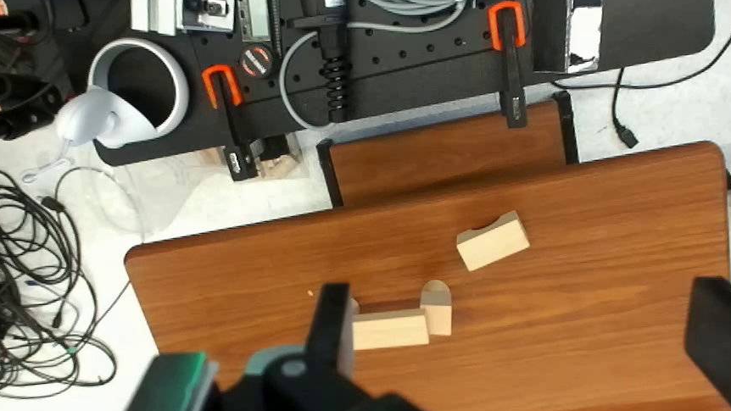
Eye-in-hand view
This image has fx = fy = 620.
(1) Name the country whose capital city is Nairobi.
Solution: Kenya
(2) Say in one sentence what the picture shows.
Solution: The picture shows a view from above of pale wooden blocks on a brown table, next to a black work surface with clamps, tape and cables.
(3) Could you check which is nearer to the camera, the point at (345, 80) or the point at (36, 269)?
Solution: point at (345, 80)
(4) So is the point at (546, 97) further from the camera than 7.7 feet, would you say?
Solution: no
(5) Does the point at (705, 124) appear deeper in the image than the point at (391, 330)?
Solution: yes
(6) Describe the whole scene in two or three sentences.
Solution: A brown wood-grain tabletop holds a few pale wooden blocks, with dark gripper parts showing at the bottom and right edges. Behind it is a black perforated surface with orange-and-black clamps, a roll of white tape and some cables. A tangle of dark cables lies on the pale floor to the left.
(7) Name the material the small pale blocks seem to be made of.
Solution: Wood
